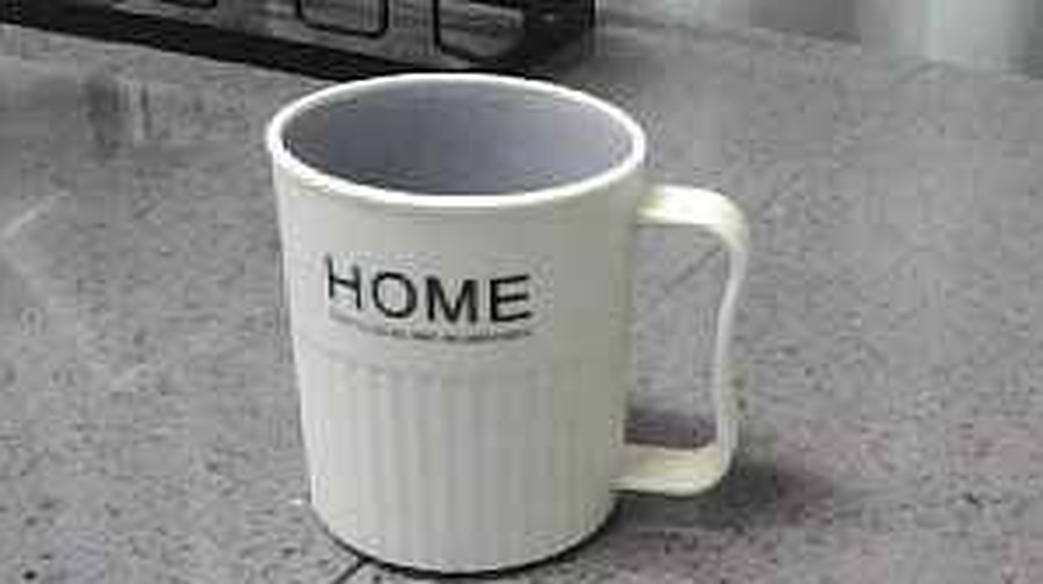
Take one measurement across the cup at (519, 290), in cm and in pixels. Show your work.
Physical span ≈ 11.3 cm
Edges: (493, 78), (552, 553)
Apparent span = √((552 − 493)² + (553 − 78)²) = 479 px
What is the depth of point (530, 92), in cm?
40.5
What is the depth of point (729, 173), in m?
0.634
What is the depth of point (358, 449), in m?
0.386
